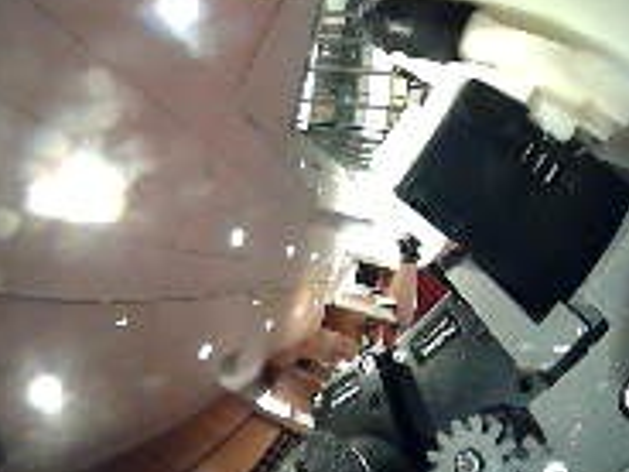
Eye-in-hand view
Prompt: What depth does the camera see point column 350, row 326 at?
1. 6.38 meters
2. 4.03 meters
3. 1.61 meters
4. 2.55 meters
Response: 1. 6.38 meters

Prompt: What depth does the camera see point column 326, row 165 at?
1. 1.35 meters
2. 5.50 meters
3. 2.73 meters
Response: 2. 5.50 meters

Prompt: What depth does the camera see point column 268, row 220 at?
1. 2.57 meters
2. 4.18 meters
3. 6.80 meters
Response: 2. 4.18 meters

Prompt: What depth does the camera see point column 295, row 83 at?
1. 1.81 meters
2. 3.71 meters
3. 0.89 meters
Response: 2. 3.71 meters

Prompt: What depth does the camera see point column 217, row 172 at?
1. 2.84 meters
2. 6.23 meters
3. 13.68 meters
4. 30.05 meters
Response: 1. 2.84 meters

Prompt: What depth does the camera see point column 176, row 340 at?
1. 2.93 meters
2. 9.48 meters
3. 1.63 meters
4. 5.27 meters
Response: 1. 2.93 meters

